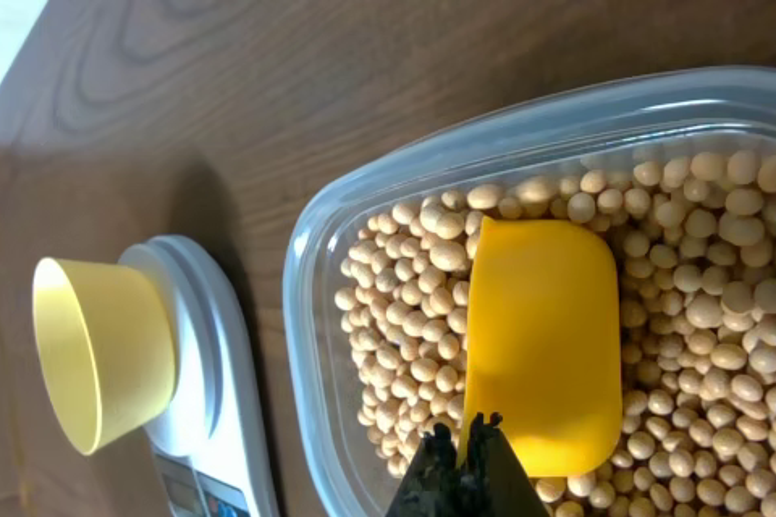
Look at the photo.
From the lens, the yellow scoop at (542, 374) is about 11.0 cm away.
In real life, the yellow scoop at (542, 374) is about 5.7 cm long.
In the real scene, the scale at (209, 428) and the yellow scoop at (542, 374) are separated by 27.9 cm, point to point.
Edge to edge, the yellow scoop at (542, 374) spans 3.3 cm.
